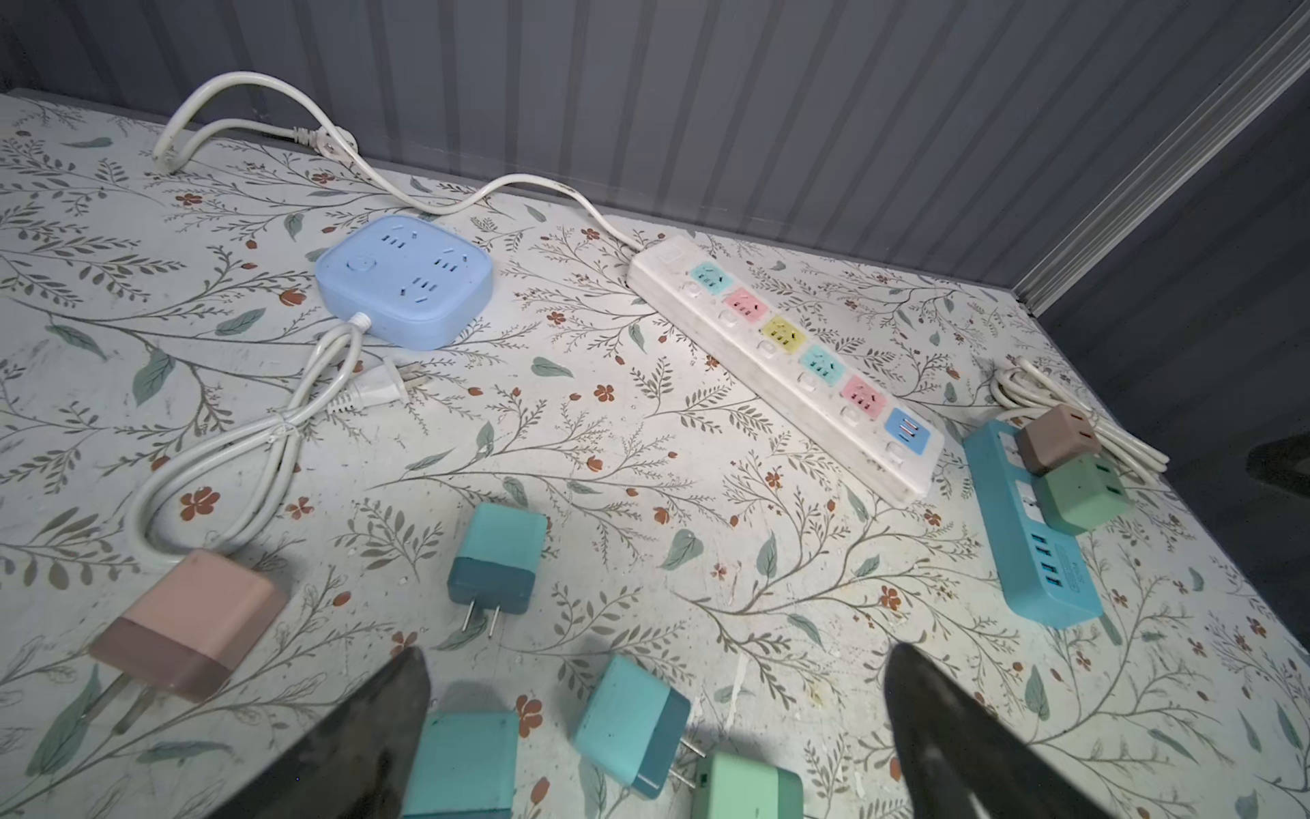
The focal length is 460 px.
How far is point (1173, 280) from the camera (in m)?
0.563
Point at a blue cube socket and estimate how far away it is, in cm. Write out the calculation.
Location: (634, 721)
Opposite edges: (588, 702), (676, 748)
Apparent size = sqrt((676 - 588)^2 + (748 - 702)^2) = 99 px
True size ≈ 4.4 cm
Depth = focal length * true size / apparent size = 460 * 4.4 / 99 = 20.4 cm
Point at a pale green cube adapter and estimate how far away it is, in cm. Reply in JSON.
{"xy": [1080, 490], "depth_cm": 33.8}
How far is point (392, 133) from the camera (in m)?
0.464
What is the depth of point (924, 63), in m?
0.465
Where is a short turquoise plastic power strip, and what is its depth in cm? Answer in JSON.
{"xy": [1048, 590], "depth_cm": 31.9}
